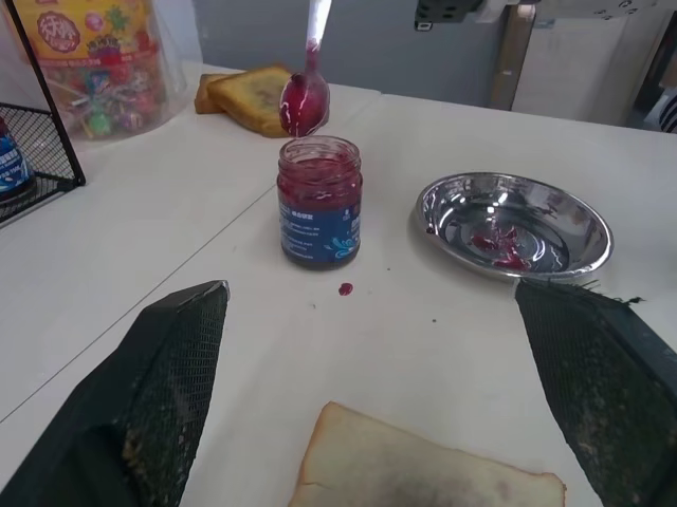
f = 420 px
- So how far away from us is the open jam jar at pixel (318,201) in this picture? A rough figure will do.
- About 26cm.
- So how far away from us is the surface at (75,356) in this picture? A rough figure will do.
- About 24cm.
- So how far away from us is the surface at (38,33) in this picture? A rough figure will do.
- About 40cm.
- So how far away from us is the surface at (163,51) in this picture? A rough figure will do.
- About 50cm.
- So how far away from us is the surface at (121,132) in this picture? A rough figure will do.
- About 48cm.
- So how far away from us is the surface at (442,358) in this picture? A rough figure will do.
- About 24cm.
